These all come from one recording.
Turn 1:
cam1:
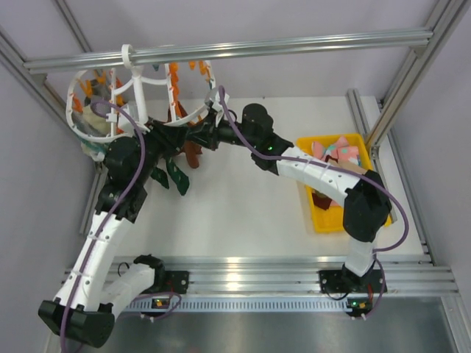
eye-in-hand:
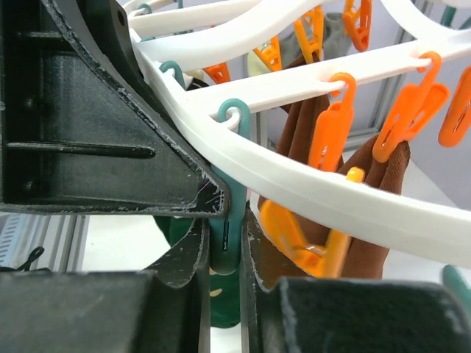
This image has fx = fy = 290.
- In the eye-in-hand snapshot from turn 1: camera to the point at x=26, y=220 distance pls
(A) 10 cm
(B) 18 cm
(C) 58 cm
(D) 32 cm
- C
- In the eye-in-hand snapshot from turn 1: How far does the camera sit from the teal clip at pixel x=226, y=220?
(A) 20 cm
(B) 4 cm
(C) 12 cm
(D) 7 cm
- C
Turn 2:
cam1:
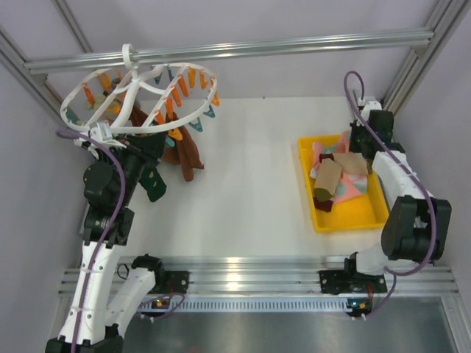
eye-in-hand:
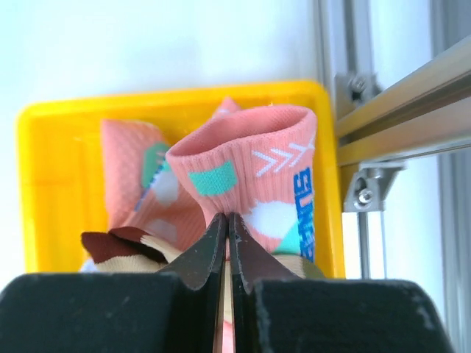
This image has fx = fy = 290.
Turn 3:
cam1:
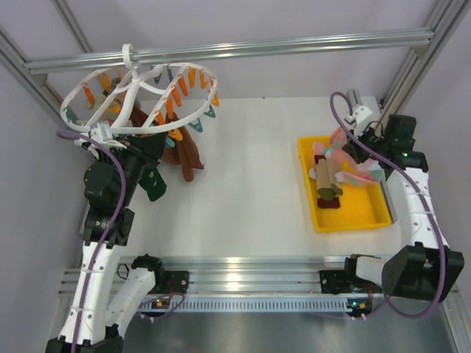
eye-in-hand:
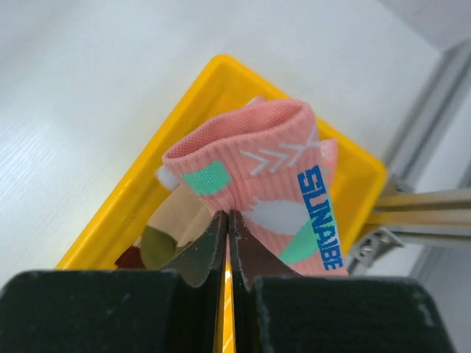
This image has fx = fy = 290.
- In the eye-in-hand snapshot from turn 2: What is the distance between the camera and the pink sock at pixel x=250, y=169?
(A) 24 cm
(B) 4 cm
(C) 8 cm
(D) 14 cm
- D
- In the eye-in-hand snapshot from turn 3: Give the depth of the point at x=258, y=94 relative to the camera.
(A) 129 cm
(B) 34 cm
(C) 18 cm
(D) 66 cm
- B
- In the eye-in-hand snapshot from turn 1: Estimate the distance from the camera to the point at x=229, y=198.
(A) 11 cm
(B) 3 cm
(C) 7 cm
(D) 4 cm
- A
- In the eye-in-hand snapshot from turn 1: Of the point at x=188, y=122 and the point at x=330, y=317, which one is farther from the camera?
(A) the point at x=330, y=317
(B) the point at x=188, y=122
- B
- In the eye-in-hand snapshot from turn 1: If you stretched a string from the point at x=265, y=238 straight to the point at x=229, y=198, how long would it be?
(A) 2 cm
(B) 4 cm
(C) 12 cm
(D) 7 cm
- A
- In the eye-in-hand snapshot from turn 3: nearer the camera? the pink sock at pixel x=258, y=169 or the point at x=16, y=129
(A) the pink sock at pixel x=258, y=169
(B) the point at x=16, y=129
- A
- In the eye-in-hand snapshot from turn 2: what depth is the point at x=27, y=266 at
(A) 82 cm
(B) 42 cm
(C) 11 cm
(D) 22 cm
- D
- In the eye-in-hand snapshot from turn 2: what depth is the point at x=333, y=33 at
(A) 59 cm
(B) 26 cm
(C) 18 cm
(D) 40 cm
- B
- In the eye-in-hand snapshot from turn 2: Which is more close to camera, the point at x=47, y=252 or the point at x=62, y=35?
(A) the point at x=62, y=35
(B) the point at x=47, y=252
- B
